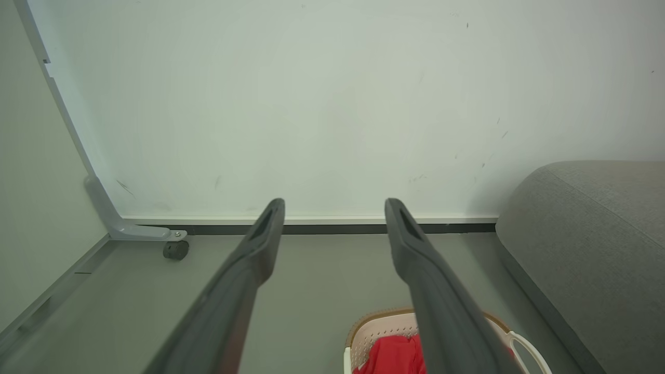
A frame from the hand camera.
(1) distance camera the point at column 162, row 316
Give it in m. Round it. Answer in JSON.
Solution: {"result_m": 0.55}
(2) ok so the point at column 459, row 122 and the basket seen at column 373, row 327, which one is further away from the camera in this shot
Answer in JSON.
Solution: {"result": "point at column 459, row 122"}
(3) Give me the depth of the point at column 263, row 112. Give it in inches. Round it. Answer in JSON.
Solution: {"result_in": 24}
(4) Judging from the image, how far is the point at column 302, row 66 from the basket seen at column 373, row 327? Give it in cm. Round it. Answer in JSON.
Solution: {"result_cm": 56}
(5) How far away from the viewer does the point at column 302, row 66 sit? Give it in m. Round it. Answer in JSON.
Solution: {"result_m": 0.55}
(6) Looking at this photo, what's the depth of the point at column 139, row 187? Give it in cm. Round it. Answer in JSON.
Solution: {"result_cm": 67}
